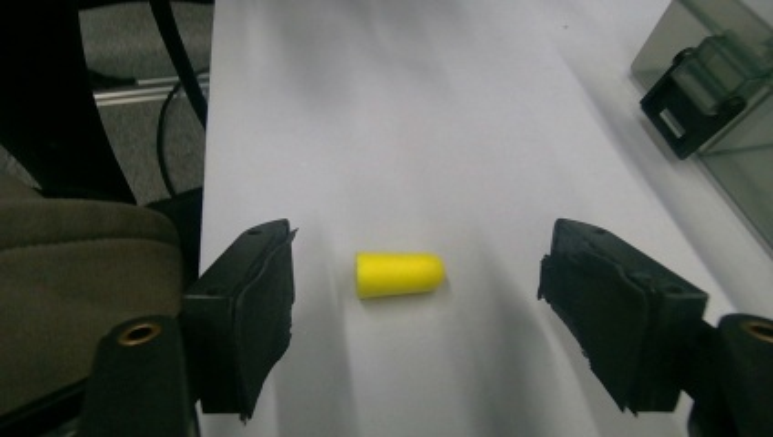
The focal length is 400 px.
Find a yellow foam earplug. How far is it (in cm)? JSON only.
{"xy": [392, 274], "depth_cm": 10.5}
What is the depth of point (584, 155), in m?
0.142
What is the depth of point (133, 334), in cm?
6.2
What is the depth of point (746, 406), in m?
0.048
